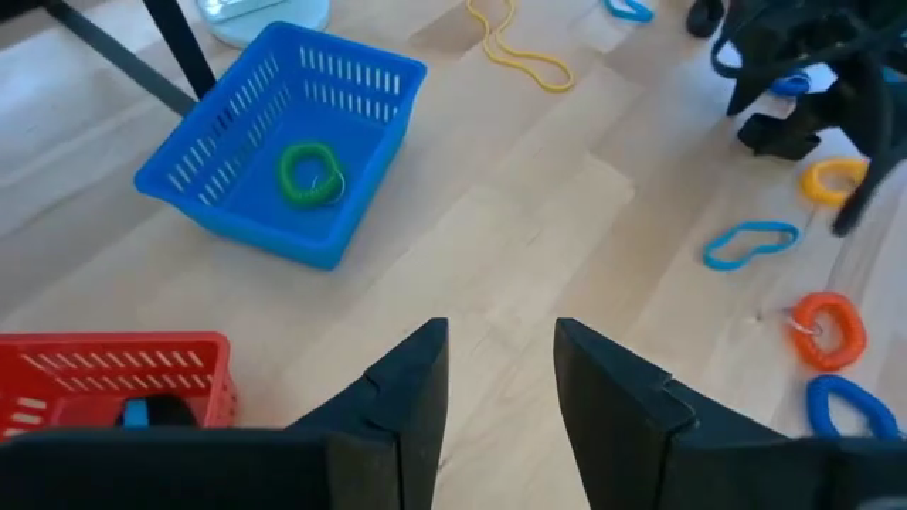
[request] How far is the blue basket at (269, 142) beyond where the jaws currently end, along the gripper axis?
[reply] In the pointing direction, the distance still to close between the jaws and the blue basket at (269, 142) is 23.9 centimeters.
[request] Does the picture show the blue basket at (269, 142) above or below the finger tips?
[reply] The blue basket at (269, 142) appears above the finger tips in the picture.
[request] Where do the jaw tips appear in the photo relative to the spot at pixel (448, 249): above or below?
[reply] The jaw tips appear below the spot at pixel (448, 249) in the photo.
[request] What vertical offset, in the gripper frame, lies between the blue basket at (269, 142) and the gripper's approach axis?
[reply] In the tool frame, the blue basket at (269, 142)'s up/down displacement from the approach line is 2.3 centimeters up.
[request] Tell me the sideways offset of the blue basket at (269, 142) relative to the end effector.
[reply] The left/right gap between the gripper fingers and the blue basket at (269, 142) measures 14.5 centimeters to the left.
